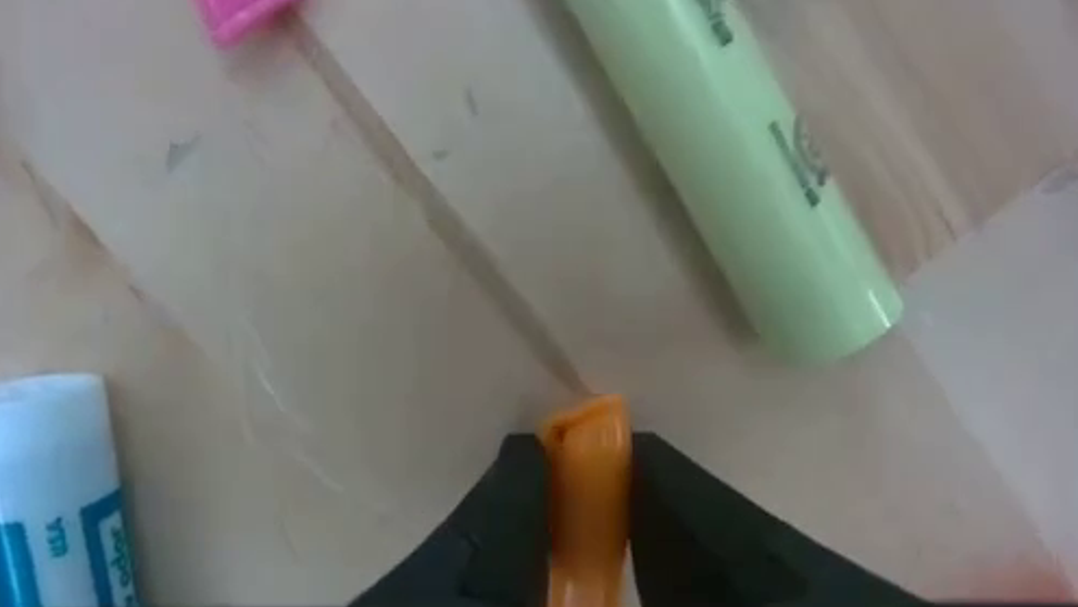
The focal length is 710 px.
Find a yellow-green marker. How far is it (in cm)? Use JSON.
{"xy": [718, 140], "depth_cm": 8.1}
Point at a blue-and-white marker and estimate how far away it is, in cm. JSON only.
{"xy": [42, 494], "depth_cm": 9.5}
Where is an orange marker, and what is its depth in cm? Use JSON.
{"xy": [581, 488], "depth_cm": 9.5}
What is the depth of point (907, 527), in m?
0.110
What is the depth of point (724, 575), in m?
0.065
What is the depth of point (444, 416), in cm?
10.4
